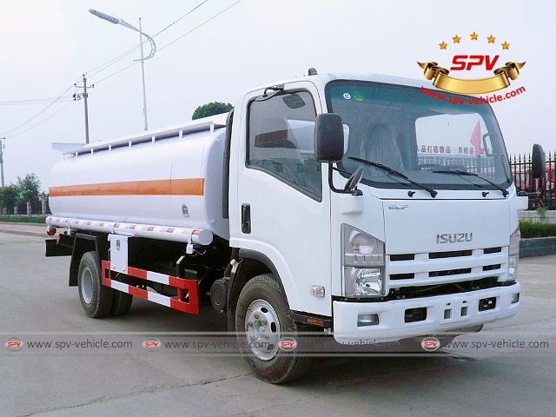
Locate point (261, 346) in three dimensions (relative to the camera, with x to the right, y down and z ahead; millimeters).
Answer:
(-145, 1181, 5188)

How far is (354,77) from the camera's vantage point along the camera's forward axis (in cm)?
481

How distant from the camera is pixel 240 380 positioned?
5301 millimetres

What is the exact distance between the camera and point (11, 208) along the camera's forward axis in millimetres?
75500

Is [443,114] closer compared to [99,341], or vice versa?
[443,114]

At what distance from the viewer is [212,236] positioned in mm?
5840

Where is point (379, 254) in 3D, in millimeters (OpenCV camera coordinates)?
(727, 328, 4348)

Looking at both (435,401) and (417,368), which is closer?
(435,401)

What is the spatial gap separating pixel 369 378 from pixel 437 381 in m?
0.58

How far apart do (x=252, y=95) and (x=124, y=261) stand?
305cm

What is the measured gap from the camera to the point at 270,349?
201 inches

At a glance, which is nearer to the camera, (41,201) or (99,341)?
(99,341)

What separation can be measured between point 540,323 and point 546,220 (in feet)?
33.8

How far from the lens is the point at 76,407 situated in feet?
15.3

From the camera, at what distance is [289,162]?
4906mm

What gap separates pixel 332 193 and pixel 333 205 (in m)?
0.09

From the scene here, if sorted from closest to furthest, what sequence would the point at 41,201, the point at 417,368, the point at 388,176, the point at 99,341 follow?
the point at 388,176
the point at 417,368
the point at 99,341
the point at 41,201

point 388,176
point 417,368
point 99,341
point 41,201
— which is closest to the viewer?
point 388,176

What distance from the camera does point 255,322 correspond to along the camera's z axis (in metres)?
5.23

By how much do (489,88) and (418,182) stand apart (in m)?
2.01

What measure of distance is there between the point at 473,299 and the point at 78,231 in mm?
6082

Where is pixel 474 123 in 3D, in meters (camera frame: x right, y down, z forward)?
(1.74, -0.75, 5.36)

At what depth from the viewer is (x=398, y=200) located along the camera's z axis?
4.47 metres
